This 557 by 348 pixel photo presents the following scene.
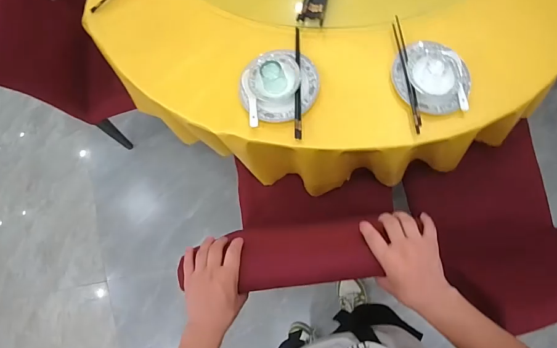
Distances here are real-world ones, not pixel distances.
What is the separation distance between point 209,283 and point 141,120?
1412mm

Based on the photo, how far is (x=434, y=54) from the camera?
736 mm

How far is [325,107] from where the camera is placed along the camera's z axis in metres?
0.786

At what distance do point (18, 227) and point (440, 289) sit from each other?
2.237 metres

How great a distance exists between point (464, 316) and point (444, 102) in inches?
18.39

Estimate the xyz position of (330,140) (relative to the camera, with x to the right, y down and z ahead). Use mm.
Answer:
(105, -69, 772)

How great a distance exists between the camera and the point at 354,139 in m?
0.763

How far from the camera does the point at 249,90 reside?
0.797 m

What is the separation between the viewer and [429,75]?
0.735 m

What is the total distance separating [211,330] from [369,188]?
0.661 metres

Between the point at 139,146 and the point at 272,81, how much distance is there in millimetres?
1182

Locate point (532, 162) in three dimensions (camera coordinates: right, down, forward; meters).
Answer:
(0.751, -0.049, 0.946)

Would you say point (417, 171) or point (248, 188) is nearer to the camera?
point (417, 171)

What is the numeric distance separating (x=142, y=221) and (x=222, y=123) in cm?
104.7

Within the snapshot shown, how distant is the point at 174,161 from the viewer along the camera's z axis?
5.580ft

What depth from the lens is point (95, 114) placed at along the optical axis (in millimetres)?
1400

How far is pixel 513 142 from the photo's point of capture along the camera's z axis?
96.3 centimetres

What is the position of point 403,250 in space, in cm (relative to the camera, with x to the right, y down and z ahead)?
(16.9, 10.3, 49.0)

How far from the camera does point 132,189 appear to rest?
67.85 inches
